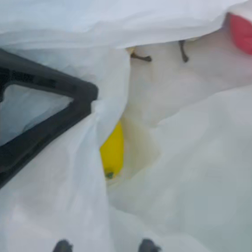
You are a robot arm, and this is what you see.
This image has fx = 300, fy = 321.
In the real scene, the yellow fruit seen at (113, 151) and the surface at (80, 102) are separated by 104 millimeters, point to point.
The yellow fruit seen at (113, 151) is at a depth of 254 millimeters.
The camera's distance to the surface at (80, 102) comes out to 156 millimeters.
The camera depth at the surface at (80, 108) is 158 millimeters.
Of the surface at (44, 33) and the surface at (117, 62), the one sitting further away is the surface at (117, 62).
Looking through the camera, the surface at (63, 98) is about 153 millimeters away.
